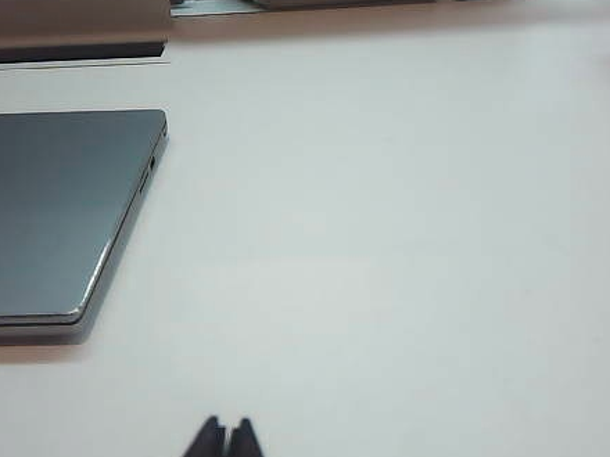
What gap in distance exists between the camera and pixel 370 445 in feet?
0.846

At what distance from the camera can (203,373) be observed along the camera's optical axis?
291mm

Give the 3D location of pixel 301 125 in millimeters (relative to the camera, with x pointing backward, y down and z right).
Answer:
(-494, -82, -3)

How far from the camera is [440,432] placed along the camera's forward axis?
0.859 feet

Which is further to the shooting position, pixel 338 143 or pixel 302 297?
pixel 338 143

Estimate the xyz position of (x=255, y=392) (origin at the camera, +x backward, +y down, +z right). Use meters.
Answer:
(-0.281, 0.072, -0.022)

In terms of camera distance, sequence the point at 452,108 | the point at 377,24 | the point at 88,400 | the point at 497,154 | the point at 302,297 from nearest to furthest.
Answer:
the point at 88,400, the point at 302,297, the point at 497,154, the point at 452,108, the point at 377,24

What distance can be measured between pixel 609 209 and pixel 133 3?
0.539 meters

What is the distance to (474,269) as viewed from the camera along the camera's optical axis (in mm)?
345

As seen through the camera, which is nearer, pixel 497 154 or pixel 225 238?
pixel 225 238

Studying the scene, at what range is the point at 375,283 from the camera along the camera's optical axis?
33.8cm

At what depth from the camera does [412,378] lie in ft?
0.936

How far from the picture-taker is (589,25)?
0.658 m

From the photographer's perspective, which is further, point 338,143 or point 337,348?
point 338,143

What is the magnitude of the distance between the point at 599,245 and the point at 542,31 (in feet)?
1.223

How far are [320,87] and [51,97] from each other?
242 millimetres

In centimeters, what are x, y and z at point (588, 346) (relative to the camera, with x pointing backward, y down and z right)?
(-29.8, 5.4, 13.0)

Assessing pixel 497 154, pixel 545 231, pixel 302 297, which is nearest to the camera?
pixel 302 297

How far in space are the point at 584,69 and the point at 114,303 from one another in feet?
1.490

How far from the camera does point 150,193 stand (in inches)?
16.54

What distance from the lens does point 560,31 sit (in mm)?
650

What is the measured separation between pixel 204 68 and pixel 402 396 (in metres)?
0.423

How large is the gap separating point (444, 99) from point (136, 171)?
0.872ft
